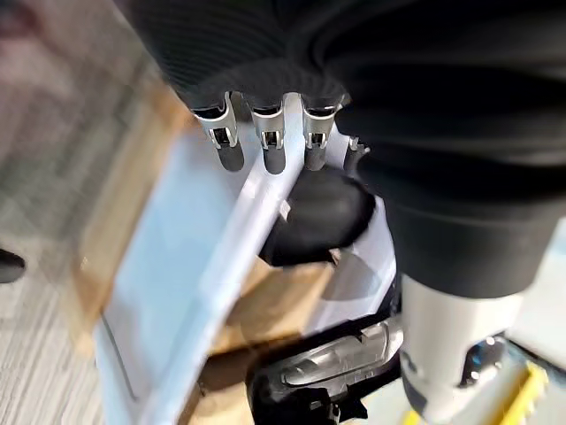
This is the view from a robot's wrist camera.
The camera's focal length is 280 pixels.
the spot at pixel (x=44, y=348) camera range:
25.3 inches
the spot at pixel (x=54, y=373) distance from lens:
26.6 inches
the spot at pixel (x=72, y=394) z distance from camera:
28.5 inches
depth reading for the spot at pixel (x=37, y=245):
22.2 inches
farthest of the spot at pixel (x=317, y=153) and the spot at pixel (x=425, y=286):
The spot at pixel (x=317, y=153)
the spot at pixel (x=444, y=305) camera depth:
2.7 inches
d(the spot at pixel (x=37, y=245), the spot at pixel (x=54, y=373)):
13.5 inches
